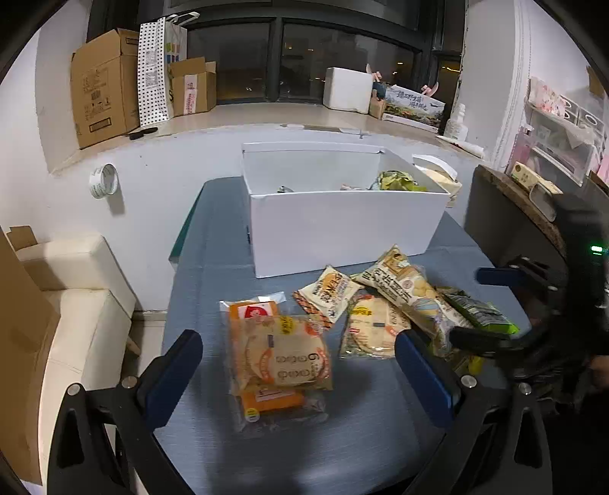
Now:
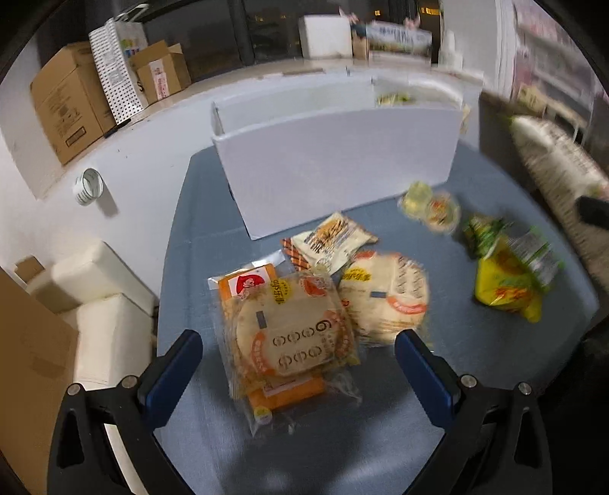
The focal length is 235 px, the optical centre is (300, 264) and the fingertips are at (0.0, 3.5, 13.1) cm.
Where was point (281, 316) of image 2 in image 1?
[285, 343]
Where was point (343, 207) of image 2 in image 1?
[334, 264]
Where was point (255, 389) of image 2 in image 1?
[249, 393]
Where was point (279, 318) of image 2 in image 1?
[282, 343]
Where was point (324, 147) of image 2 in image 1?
[332, 219]
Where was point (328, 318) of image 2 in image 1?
[317, 353]
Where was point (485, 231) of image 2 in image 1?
[447, 298]
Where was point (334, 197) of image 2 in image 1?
[332, 255]
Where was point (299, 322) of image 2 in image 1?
[297, 350]
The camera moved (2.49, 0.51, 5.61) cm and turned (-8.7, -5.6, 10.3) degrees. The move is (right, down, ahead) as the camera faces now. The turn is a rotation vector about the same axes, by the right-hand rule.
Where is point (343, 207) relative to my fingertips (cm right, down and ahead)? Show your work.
Same point in image 1: (334, 264)
Lens distortion: too large to triangulate
Estimated depth ≈ 25.1 cm
Right of the camera ≈ 4.7 cm
Down from the camera ≈ -6.3 cm
Offset = (right, down, depth) - fingertips = (4.7, -6.3, 25.1) - (0.0, 3.5, 13.1) = (4.7, -9.8, 12.0) cm
Between the fingers? no
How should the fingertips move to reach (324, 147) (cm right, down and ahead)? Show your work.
Same point in image 1: (332, 219)
Lens distortion: too large to triangulate
Estimated depth ≈ 18.7 cm
Right of the camera ≈ 2.1 cm
Down from the camera ≈ -10.2 cm
Offset = (right, down, depth) - fingertips = (2.1, -10.2, 18.7) - (0.0, 3.5, 13.1) = (2.1, -13.7, 5.6) cm
Between the fingers? no
